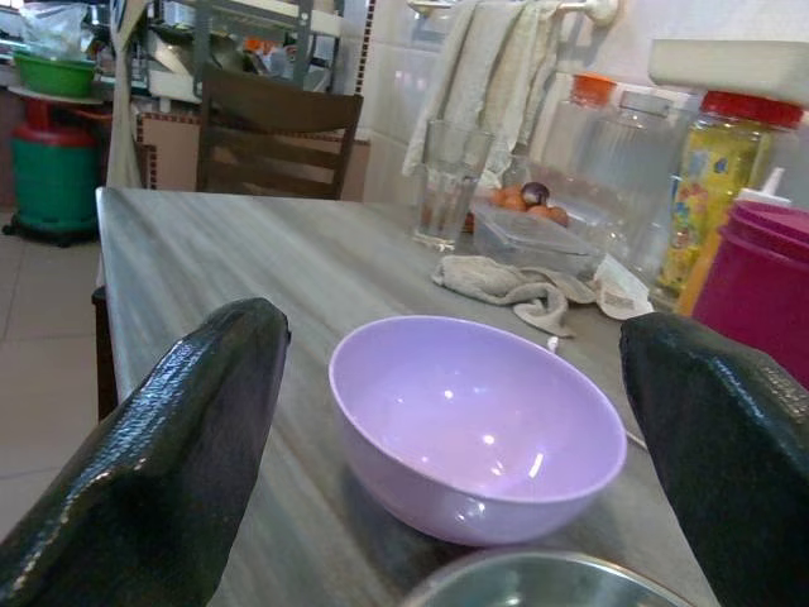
Operator: For a two-finger grasp, how wide is the purple bowl? Use inches. Roughly is fine.
Robot: 5
Operator: Camera distance of the purple bowl? Use inches. Roughly is fine.
Robot: 11
